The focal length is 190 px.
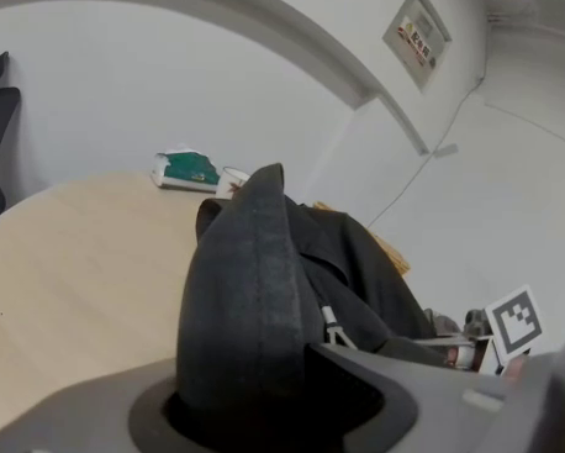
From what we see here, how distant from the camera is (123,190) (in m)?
0.29

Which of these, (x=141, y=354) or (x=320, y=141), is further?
(x=320, y=141)

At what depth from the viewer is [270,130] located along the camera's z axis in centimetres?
91.1

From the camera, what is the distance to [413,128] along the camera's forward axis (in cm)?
101.5

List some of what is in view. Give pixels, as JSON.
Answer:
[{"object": "padded black shoulder strap", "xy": [242, 303]}]

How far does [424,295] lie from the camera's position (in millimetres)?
1030

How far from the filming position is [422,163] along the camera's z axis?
1237 mm

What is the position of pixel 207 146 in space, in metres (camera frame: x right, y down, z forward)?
(-0.351, -0.397, 0.839)

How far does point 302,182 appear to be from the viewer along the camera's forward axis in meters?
1.15

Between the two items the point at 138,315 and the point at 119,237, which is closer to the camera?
the point at 138,315

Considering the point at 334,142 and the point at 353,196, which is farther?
the point at 353,196

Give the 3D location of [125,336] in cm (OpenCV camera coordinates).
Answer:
(-13.3, 8.9, 10.7)

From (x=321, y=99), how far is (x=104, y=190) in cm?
102.9

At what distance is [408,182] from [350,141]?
2.187 feet

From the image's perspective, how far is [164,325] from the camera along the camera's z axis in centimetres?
13.6

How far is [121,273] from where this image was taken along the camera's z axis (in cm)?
15.5

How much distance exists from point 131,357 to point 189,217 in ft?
0.83

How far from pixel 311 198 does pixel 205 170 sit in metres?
0.84
